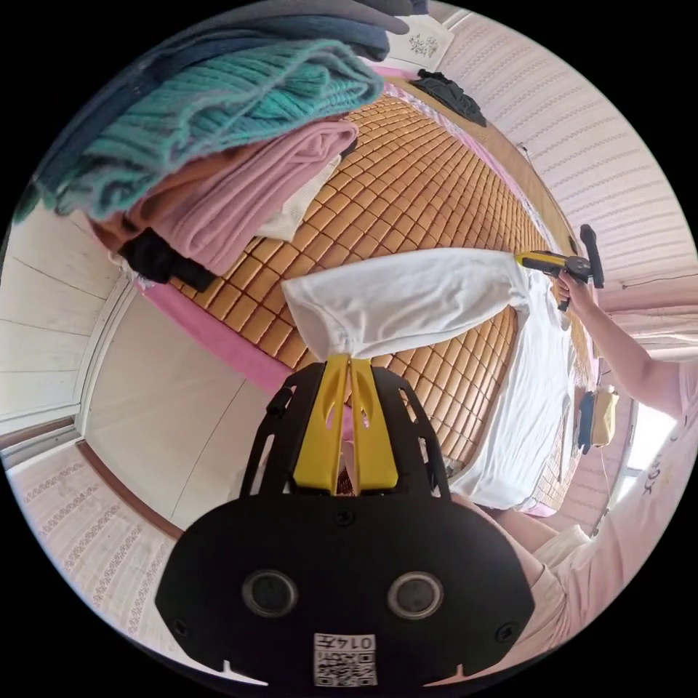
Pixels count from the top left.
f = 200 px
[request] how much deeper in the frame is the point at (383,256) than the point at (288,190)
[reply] 93 mm.
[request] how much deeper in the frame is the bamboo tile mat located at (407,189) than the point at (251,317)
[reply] 71 mm.
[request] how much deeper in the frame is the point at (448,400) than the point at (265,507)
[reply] 243 mm.
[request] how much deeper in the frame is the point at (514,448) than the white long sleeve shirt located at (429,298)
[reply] 86 mm.
